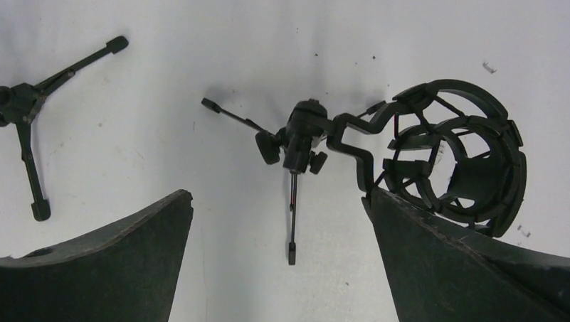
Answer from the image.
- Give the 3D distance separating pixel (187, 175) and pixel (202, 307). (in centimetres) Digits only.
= 14.2
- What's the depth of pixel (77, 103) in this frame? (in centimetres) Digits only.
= 33.7
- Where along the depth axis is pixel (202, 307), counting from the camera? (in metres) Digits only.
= 0.323
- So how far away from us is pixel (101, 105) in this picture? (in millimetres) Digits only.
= 337
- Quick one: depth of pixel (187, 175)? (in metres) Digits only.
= 0.333
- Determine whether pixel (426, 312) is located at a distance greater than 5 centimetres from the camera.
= yes
